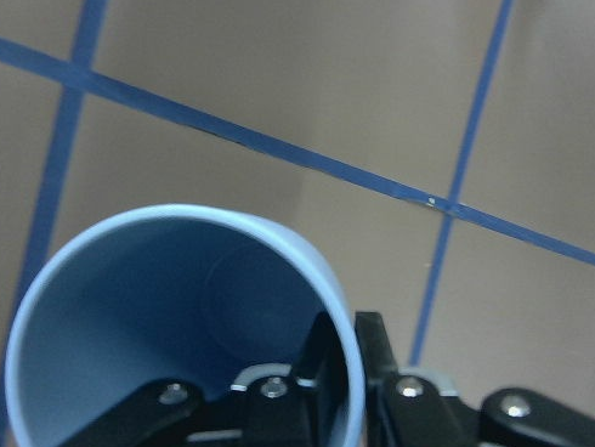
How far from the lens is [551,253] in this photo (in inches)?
17.13

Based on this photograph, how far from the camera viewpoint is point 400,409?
4.20 inches

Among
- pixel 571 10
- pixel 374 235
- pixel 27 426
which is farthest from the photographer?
pixel 571 10

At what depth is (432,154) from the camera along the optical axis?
36.1 centimetres

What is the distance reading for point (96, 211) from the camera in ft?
0.866

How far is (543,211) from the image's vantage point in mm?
423

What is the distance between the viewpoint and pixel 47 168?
0.251m

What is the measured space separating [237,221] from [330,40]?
19.6 centimetres

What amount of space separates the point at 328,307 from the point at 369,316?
0.024 metres

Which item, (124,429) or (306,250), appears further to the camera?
(306,250)

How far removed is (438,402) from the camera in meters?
0.108

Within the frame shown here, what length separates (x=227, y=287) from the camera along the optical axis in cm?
25.0

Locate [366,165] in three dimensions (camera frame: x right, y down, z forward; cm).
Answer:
(4.1, -3.4, 33.6)

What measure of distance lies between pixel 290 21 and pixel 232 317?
0.158 m

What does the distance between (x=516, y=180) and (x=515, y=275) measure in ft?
0.231

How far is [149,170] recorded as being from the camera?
274 millimetres

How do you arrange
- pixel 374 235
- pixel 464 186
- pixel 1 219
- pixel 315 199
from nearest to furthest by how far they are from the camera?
1. pixel 1 219
2. pixel 315 199
3. pixel 374 235
4. pixel 464 186

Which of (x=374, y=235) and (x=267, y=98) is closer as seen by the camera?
(x=267, y=98)

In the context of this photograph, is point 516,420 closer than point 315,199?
Yes

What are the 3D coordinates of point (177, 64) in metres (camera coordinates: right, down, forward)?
(-0.058, -0.076, 0.273)

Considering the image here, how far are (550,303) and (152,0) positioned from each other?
0.360 metres

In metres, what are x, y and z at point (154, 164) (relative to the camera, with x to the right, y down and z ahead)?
(-0.069, -0.028, 0.274)

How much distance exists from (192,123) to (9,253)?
0.102 meters
